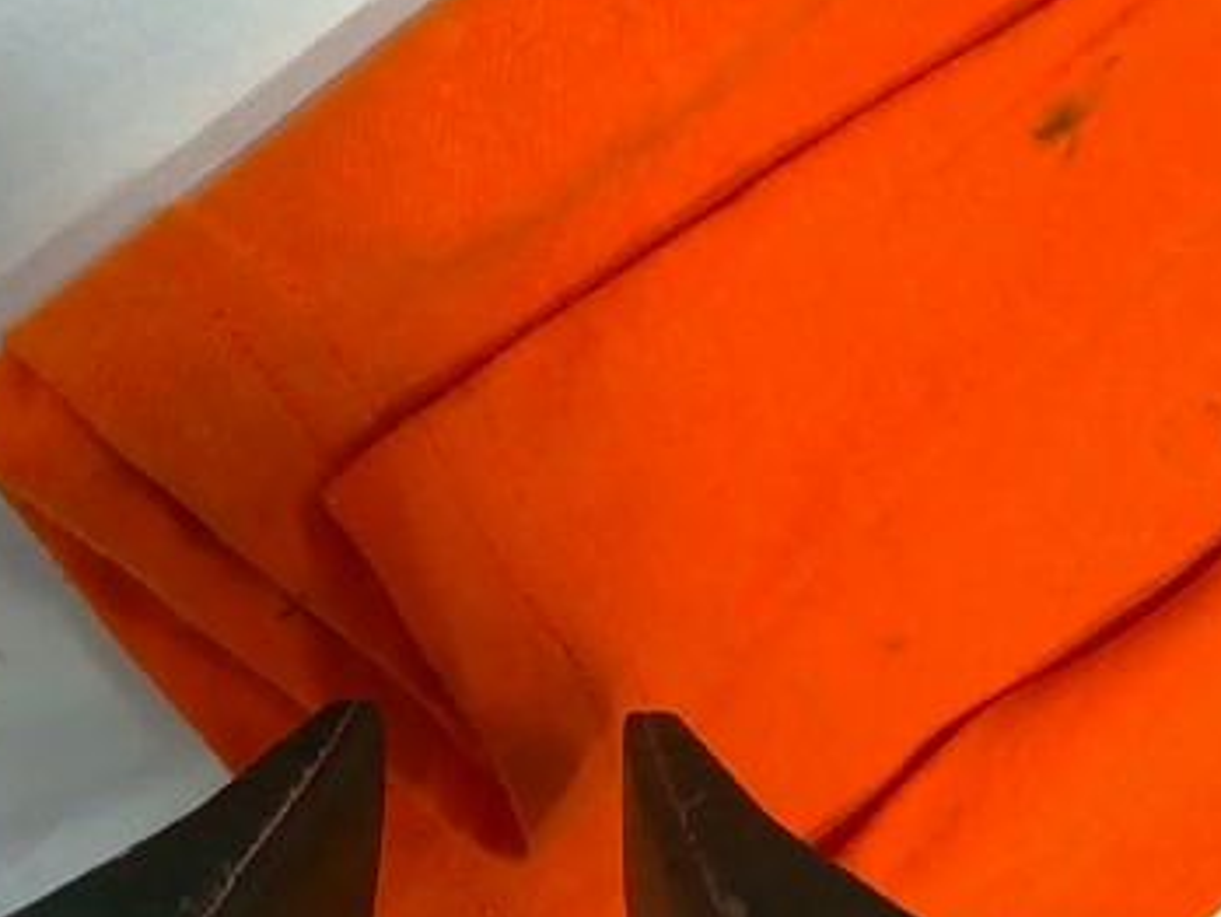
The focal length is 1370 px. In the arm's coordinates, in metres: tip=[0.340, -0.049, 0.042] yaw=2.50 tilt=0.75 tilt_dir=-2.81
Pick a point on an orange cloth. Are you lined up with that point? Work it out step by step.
Orange cloth: at (998, 299)
Where the gripper would land, going straight down: (453, 696)
Offset right in the picture ≈ 0.080 m
Offset up in the picture ≈ 0.043 m
Picture right, in the arm's axes = (cos(yaw), sin(yaw)) = (cos(2.50), sin(2.50)) = (-0.801, 0.598)
Picture up, in the arm's axes = (-sin(yaw), cos(yaw)) = (-0.598, -0.801)
Move = offset right × picture right + offset up × picture up = 0.080 × (-0.801, 0.598) + 0.043 × (-0.598, -0.801) = (-0.090, 0.013) m
New position = tip + move = (0.340, -0.049) + (-0.090, 0.013) = (0.250, -0.036) m
Length of the move = √((-0.090)² + 0.013²) = 0.091 m
Lined up (within 0.02 m)? 0.091 ≥ 0.02, so no
